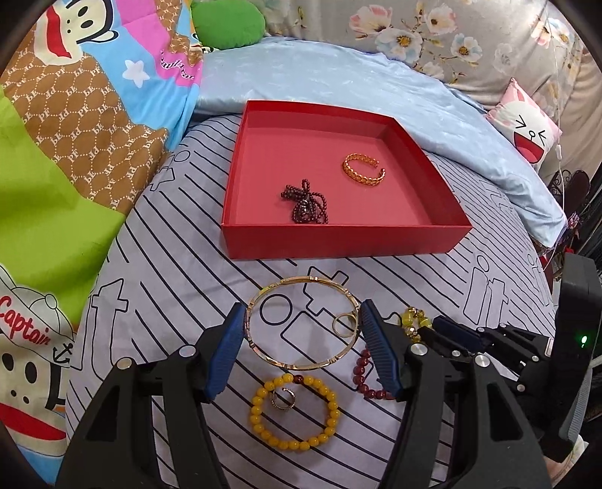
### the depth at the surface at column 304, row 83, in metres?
The camera is 0.39 metres from the surface at column 304, row 83.

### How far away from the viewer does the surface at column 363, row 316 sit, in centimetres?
Roughly 11 centimetres from the viewpoint.

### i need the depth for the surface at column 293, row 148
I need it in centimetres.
Estimated at 30 centimetres.

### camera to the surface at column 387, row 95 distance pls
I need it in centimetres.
I'd say 44 centimetres.

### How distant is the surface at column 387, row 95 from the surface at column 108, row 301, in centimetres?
Close to 62 centimetres.

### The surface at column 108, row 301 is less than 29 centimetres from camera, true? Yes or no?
Yes.

